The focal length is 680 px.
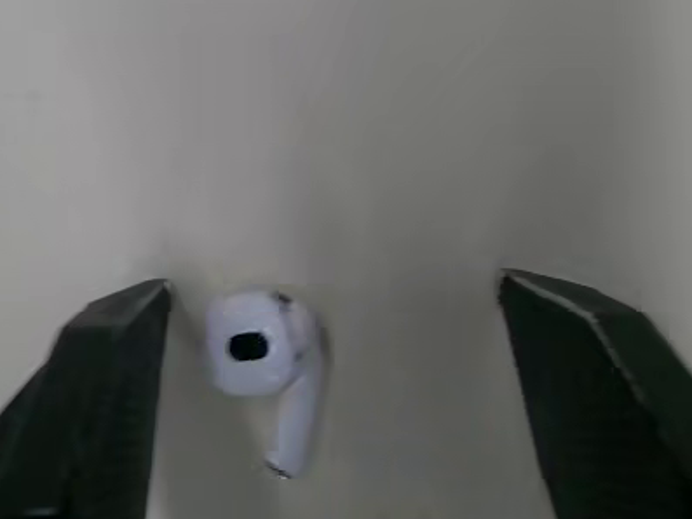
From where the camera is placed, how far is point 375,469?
116mm

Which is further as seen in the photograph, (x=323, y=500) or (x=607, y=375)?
(x=323, y=500)

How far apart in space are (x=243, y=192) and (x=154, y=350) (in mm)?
27

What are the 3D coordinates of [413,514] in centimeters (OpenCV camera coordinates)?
(1.1, 4.4, 11.9)

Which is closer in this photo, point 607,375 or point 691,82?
point 607,375

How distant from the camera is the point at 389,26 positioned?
98mm

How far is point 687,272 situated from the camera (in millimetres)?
112

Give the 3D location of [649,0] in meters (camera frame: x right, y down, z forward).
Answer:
(0.043, -0.037, 0.100)

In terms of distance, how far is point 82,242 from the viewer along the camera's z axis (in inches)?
4.07

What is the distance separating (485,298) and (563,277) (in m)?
0.01

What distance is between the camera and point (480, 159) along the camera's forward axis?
10.4cm

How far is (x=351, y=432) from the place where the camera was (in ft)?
0.38

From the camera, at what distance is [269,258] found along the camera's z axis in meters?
0.10

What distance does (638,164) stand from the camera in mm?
107

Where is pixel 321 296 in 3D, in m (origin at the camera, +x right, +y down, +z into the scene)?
(-0.004, 0.006, 0.108)

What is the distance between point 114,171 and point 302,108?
30 millimetres

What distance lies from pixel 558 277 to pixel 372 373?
33 millimetres

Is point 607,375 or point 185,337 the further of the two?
point 185,337

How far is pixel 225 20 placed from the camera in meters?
0.10

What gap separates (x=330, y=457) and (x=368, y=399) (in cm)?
1.2
